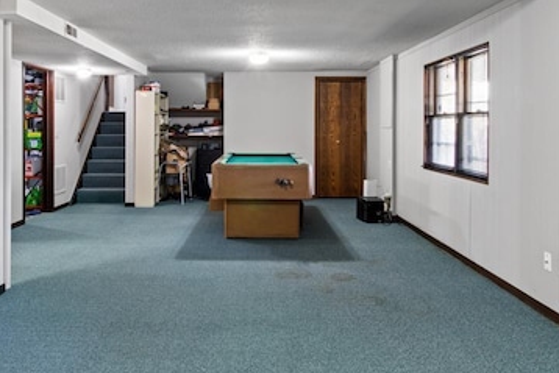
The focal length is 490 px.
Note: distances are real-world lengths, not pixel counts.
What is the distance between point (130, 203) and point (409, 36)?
491 centimetres

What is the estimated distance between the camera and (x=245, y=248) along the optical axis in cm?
510

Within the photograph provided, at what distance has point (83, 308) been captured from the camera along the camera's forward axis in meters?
3.38

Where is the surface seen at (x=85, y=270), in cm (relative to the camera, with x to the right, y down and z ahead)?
(-170, 72, 424)

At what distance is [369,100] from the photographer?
8.39 meters

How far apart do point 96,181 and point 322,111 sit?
4.07 m

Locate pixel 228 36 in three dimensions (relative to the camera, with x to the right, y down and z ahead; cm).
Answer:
(-55, -160, 510)

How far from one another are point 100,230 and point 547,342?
471cm

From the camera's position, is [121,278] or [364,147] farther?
[364,147]

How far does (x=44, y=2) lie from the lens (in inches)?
140

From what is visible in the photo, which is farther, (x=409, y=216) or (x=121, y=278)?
(x=409, y=216)

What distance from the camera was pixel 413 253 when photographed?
4.98m

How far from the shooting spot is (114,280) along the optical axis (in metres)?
4.00

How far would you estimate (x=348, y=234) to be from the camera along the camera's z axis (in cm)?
578

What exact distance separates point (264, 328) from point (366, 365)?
2.29 feet

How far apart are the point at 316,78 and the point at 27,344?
22.1ft

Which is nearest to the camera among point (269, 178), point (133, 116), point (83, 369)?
point (83, 369)

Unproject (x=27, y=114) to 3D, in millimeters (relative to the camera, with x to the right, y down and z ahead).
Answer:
(-3628, -1033, 6767)

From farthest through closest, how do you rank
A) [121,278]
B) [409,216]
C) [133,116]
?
[133,116], [409,216], [121,278]

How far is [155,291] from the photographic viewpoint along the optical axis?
12.3ft

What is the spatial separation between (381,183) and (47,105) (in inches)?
195

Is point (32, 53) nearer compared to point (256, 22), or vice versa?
point (256, 22)

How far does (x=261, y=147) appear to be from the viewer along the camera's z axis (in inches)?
343
